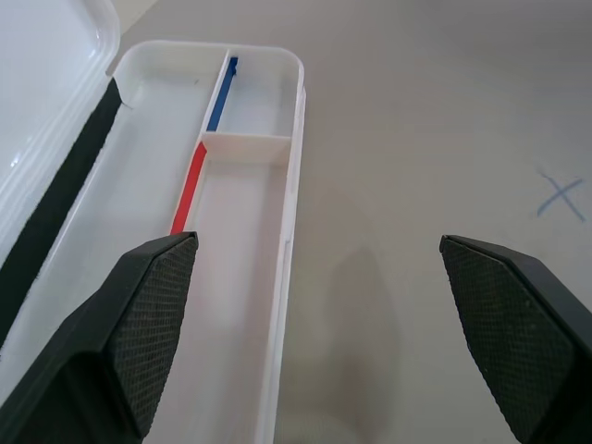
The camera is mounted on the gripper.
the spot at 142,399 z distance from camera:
66 mm
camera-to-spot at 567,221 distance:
145 mm
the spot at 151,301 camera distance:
70 mm
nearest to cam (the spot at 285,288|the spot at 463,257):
the spot at 463,257
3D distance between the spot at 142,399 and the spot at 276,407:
41 mm
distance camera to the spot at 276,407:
96 mm
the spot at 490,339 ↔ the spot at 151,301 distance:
70 mm
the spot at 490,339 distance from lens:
77 mm
